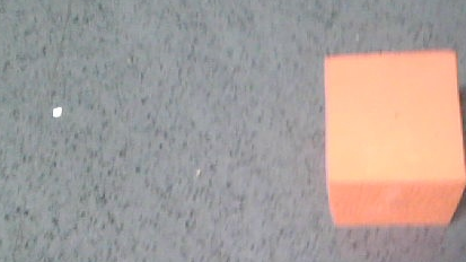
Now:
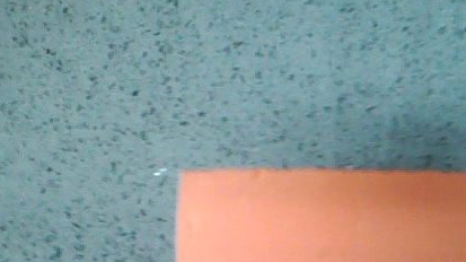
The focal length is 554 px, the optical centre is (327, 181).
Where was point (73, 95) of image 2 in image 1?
out of view
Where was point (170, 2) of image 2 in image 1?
out of view
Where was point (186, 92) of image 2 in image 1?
out of view
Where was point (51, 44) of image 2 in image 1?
out of view
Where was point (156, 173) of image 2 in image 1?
out of view
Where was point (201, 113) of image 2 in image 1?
out of view
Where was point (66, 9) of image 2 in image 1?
out of view
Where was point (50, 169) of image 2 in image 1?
out of view
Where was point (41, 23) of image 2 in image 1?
out of view
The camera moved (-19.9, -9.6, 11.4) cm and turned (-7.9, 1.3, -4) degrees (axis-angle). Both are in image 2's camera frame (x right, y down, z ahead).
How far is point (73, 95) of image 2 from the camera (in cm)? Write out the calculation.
Match in image 1: out of view, so can't triangulate
Depth ≈ 20.9 cm
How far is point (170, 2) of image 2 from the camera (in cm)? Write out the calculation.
Match in image 1: out of view, so can't triangulate
Depth ≈ 21.9 cm
